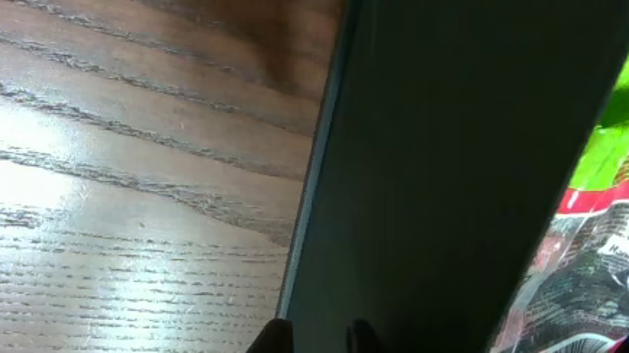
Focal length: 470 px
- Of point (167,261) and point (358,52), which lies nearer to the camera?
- point (358,52)
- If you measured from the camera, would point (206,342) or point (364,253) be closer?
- point (364,253)
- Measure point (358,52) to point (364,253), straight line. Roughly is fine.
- roughly 5cm
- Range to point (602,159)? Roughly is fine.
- roughly 12cm
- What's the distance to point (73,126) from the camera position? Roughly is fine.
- roughly 12cm
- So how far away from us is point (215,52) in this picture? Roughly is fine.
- roughly 12cm
